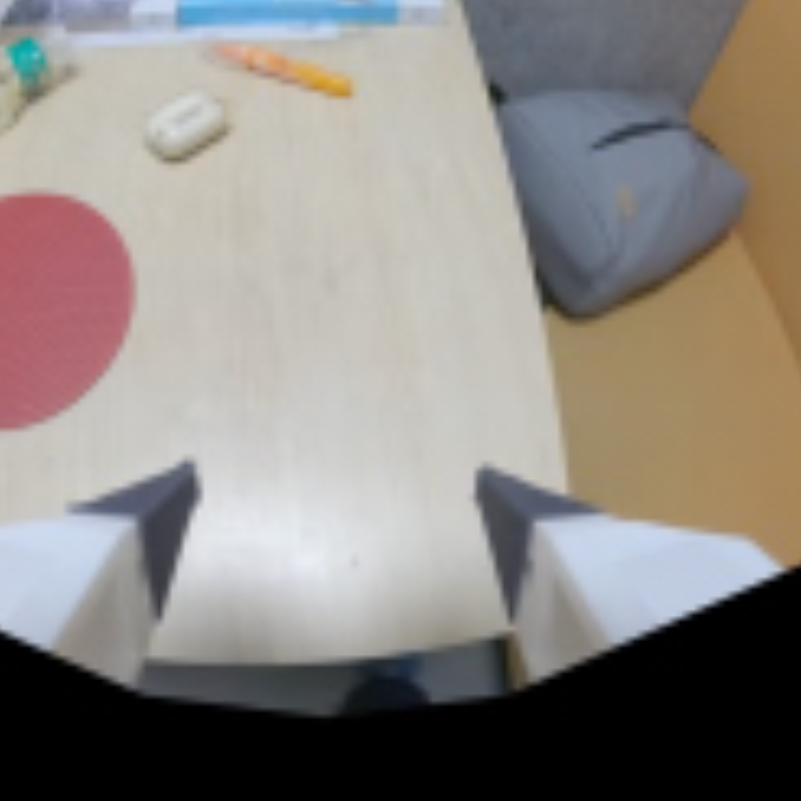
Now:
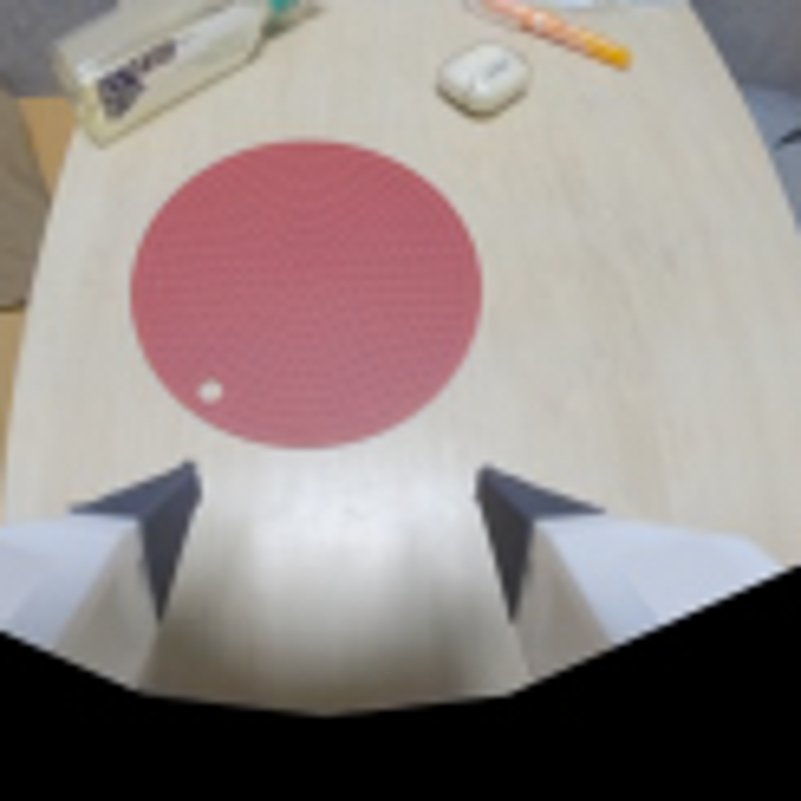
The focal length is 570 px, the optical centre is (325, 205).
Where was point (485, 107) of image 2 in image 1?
[175, 152]
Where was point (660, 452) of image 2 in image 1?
[280, 463]
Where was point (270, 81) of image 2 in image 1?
[19, 142]
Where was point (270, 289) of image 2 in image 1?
out of view
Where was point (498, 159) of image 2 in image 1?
[180, 198]
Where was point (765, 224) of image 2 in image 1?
[473, 240]
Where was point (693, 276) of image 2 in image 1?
[355, 297]
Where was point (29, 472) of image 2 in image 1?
out of view
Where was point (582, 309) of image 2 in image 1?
[221, 329]
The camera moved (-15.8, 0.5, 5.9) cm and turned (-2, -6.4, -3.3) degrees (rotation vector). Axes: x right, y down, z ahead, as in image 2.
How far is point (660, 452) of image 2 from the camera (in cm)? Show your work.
Match in image 1: (280, 463)
Lens distortion: too large to triangulate
Depth by eye ≈ 21.5 cm
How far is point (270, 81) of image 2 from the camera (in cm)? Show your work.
Match in image 1: (19, 142)
Lens distortion: too large to triangulate
Depth by eye ≈ 37.2 cm
